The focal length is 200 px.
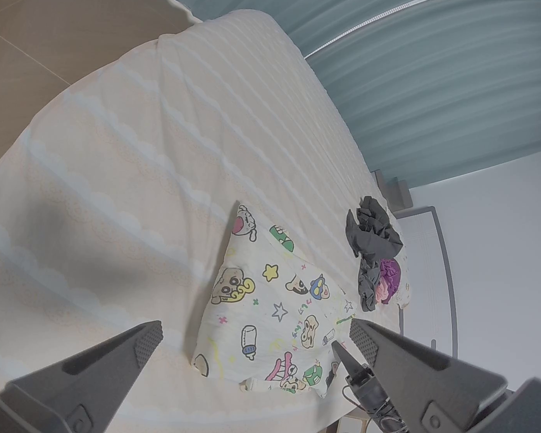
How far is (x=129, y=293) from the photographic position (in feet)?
0.46

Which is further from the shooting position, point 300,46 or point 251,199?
point 300,46

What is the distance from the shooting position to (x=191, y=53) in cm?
28.3

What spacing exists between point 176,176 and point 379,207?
863 millimetres

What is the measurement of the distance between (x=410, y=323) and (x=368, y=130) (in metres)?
1.58

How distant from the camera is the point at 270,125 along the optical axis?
413mm

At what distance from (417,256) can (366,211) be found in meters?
1.21

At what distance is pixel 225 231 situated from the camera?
24.8 centimetres

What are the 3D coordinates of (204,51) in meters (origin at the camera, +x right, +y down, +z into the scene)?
(-0.121, -0.321, 0.310)

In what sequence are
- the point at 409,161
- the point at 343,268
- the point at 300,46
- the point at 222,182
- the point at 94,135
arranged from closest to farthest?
1. the point at 94,135
2. the point at 222,182
3. the point at 343,268
4. the point at 300,46
5. the point at 409,161

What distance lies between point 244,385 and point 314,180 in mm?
460

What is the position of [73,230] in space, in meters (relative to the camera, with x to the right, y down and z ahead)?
(-0.158, 0.010, 0.118)

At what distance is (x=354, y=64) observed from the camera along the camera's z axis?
110.1 cm

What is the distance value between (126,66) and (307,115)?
0.56 meters

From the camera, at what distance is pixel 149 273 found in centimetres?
16.2

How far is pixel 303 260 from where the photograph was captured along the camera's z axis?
303mm

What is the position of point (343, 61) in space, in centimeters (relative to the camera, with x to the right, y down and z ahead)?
(49.6, -101.5, 109.7)

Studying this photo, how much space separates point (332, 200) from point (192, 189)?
46.1 centimetres

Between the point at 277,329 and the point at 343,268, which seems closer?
the point at 277,329

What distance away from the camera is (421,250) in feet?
5.04

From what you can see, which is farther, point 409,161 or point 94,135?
point 409,161

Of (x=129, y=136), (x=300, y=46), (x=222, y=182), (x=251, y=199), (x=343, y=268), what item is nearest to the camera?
(x=129, y=136)

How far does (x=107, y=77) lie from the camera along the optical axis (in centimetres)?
16.5
